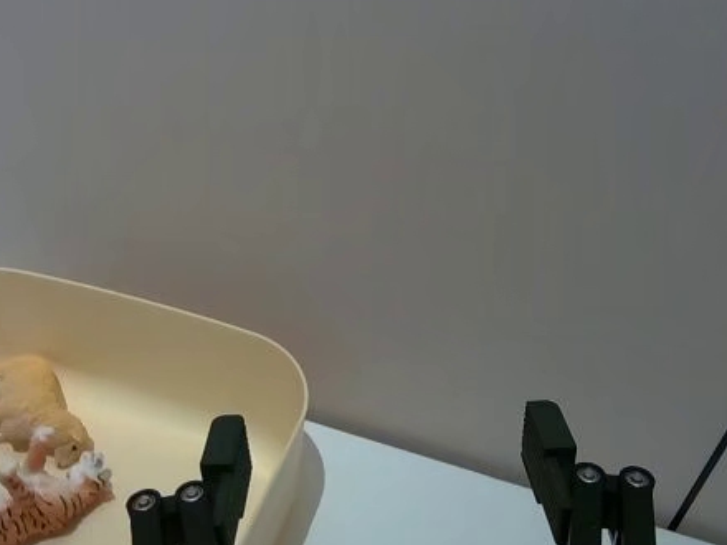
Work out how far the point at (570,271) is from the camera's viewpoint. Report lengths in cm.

I'd say 29.5 cm.

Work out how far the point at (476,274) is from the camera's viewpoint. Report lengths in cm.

I'd say 31.3 cm.

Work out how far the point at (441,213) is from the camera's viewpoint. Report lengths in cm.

I'd say 29.9 cm.

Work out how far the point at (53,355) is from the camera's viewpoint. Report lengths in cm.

I'd say 39.6 cm.

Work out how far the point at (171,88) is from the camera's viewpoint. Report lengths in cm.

I'd say 30.6 cm.

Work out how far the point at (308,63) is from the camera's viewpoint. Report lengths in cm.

I'd say 27.6 cm.

